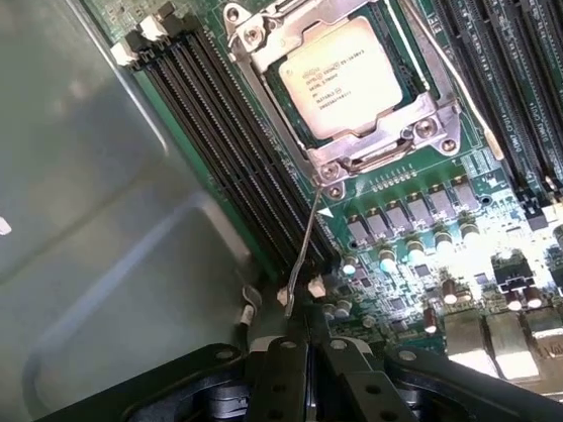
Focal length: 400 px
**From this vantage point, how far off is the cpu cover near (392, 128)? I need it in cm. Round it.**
17 cm from the camera.

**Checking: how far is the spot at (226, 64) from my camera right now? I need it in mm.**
That's 181 mm.

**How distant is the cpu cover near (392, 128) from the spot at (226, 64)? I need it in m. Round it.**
~0.08 m

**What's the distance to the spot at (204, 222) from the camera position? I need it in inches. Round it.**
Somewhere near 8 in.

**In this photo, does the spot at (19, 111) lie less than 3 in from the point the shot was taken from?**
no

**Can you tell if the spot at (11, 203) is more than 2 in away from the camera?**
yes

